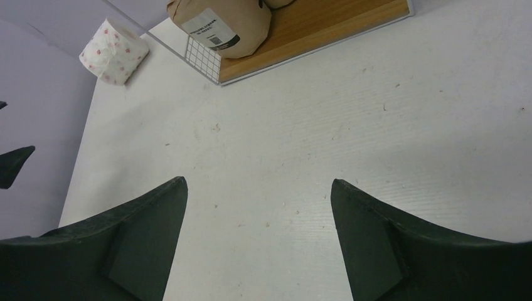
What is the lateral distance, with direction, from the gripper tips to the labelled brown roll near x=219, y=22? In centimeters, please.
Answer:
5.6 left
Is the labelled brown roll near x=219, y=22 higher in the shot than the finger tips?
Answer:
yes
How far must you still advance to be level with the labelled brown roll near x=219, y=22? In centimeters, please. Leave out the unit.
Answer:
28.7
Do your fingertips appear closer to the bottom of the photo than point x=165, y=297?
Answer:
no
